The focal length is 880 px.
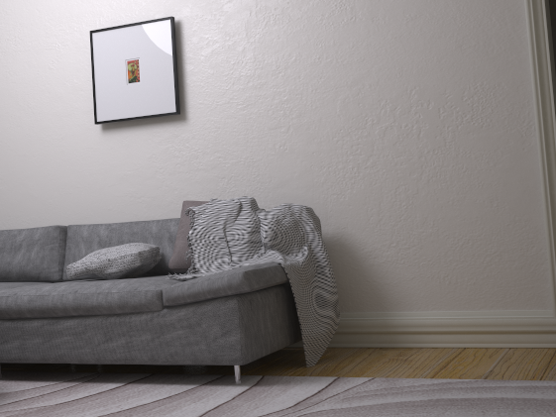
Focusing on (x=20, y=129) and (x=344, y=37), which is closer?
(x=344, y=37)

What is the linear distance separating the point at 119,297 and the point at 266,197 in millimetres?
1262

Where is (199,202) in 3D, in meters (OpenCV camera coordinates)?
(-0.41, -0.03, 4.62)

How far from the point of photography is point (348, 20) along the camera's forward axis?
471cm

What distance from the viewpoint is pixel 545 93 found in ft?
14.2

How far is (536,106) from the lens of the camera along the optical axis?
14.2 ft

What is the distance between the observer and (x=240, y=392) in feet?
11.9

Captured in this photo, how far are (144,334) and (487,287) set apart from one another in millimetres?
1738

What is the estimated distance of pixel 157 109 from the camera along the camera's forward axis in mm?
5078

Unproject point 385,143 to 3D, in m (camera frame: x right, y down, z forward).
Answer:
(0.56, -0.35, 4.65)

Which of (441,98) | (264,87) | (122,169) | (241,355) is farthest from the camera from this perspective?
(122,169)

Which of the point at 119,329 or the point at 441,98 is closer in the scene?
the point at 119,329

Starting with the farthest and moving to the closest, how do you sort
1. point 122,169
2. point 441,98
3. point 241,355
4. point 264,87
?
point 122,169
point 264,87
point 441,98
point 241,355

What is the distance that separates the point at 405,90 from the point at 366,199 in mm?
608

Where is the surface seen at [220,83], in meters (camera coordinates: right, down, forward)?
(-0.33, -0.72, 5.00)

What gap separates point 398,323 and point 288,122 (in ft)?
4.02

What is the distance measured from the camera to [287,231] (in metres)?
4.42

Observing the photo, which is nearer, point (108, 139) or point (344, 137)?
point (344, 137)

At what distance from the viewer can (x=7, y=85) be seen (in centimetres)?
556

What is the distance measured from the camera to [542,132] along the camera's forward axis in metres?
4.33

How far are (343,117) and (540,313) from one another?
1398mm

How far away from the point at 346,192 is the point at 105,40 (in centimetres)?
175

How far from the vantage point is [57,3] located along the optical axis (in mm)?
5411
